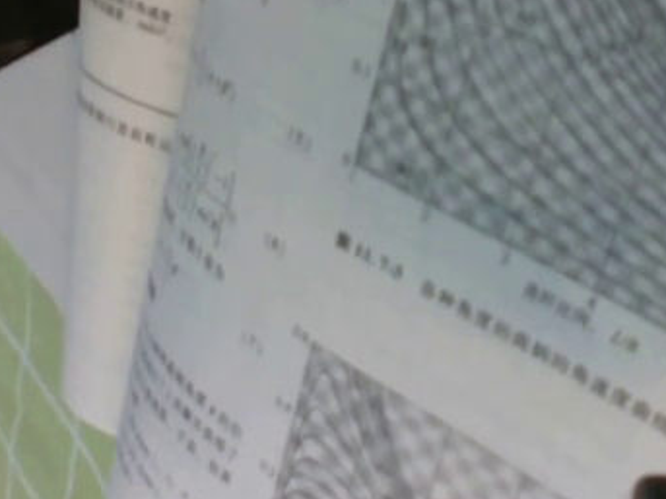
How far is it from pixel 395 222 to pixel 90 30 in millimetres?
98

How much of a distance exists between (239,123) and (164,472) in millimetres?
74

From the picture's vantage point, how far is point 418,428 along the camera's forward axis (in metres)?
0.18

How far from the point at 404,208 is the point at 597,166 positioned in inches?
1.39

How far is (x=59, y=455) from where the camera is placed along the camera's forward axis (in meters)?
0.39

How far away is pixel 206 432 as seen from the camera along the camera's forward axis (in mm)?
223

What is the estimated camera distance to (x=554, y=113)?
158 millimetres

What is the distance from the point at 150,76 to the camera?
23.7 centimetres

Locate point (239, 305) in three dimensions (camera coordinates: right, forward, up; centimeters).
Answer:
(-1.7, 21.2, -1.0)

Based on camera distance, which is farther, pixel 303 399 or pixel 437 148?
pixel 303 399

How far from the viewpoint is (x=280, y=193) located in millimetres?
200

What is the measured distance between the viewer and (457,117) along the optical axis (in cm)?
17.0

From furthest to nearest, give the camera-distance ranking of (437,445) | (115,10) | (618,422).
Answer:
(115,10) → (437,445) → (618,422)

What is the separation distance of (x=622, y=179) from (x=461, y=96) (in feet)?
0.10

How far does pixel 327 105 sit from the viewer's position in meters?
0.19

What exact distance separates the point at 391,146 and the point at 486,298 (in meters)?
0.03

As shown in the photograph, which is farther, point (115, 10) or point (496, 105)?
point (115, 10)

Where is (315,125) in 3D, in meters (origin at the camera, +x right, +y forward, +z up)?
(-0.003, 0.192, 0.020)

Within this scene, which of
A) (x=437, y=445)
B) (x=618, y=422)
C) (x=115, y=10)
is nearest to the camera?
(x=618, y=422)

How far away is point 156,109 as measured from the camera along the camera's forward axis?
238mm

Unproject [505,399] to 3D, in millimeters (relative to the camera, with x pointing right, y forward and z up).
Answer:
(25, 169, -22)

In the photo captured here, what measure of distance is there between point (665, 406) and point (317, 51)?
3.15 inches

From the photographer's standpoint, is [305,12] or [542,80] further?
[305,12]
